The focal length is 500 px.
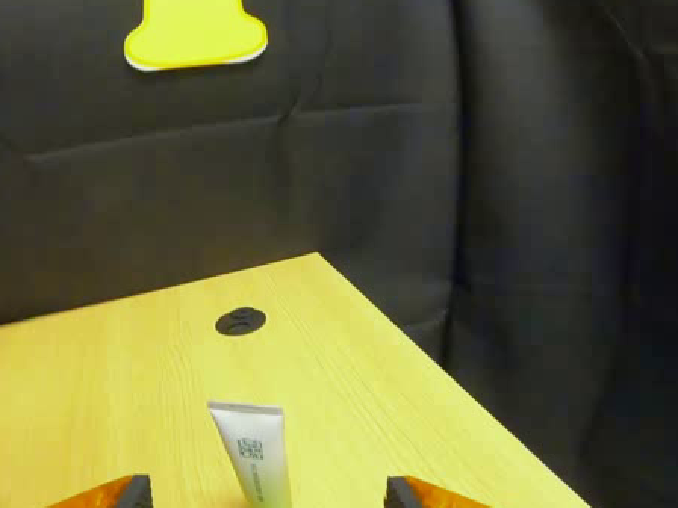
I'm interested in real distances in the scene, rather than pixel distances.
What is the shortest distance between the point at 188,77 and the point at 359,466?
46.5 centimetres

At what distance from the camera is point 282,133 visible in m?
0.57

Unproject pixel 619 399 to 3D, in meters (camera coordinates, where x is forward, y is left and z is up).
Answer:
(0.620, -0.437, -0.237)

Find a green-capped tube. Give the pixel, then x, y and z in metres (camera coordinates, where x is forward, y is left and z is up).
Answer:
[256,466], at (0.208, 0.036, -0.114)

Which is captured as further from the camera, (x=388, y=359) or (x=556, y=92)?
(x=556, y=92)

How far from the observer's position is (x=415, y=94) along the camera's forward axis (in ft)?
2.09

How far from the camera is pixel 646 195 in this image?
530 mm

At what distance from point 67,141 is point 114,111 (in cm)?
6.4

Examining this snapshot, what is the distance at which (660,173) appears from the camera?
1.661 ft

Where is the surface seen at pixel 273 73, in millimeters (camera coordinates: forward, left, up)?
(534, 70, 242)

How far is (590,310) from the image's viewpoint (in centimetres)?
62.8

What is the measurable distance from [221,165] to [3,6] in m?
0.33

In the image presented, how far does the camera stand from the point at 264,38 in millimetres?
511

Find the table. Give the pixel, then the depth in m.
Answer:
[132,381], 0.409 m

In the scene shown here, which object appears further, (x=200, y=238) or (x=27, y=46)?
(x=200, y=238)

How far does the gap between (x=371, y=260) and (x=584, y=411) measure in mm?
442

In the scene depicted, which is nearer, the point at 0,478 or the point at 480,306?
the point at 0,478

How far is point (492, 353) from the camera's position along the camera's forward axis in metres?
0.76

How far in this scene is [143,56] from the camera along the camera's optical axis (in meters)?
0.45
